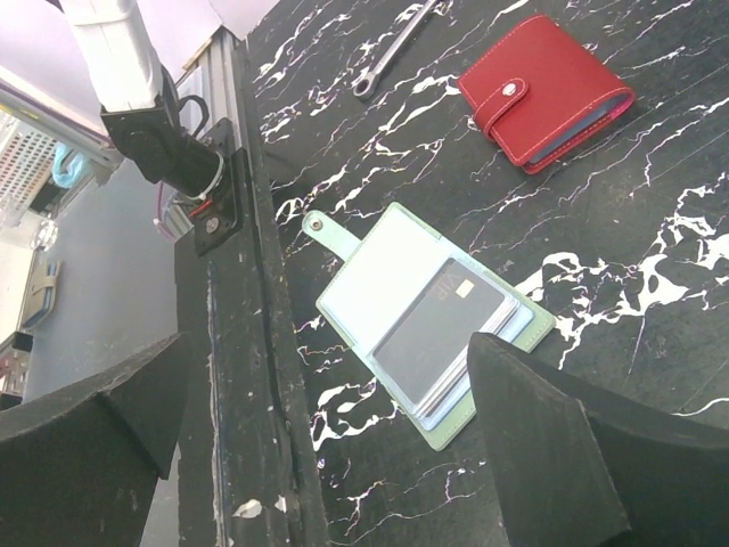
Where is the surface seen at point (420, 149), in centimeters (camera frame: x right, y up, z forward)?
(4.5, 10.0, 40.3)

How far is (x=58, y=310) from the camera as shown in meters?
0.750

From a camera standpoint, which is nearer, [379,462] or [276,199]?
[379,462]

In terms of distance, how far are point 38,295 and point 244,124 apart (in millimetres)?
484

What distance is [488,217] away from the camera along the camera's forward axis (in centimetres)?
34.1

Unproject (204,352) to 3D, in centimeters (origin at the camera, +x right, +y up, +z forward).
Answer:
(-15.6, -7.7, 47.1)

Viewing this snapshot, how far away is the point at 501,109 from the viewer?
1.108 ft

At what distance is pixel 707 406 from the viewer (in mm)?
230

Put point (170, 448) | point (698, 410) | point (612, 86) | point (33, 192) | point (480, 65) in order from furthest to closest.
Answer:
point (33, 192), point (480, 65), point (612, 86), point (698, 410), point (170, 448)

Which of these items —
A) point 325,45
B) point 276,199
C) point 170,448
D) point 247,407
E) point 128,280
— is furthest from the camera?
point 128,280

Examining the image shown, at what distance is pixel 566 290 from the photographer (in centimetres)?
28.9

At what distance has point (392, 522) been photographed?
11.69 inches

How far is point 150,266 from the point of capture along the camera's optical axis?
24.11 inches

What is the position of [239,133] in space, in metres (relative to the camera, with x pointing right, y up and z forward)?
(-0.154, 0.171, 0.600)

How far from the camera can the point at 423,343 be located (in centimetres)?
31.7

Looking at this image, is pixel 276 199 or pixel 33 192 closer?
pixel 276 199

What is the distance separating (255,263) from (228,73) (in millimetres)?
356

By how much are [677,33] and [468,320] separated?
216 mm

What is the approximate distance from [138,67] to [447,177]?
298 mm

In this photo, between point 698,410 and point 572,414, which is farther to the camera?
point 698,410

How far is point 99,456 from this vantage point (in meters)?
0.091

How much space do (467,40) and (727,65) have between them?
0.195m

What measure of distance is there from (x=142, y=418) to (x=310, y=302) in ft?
0.997
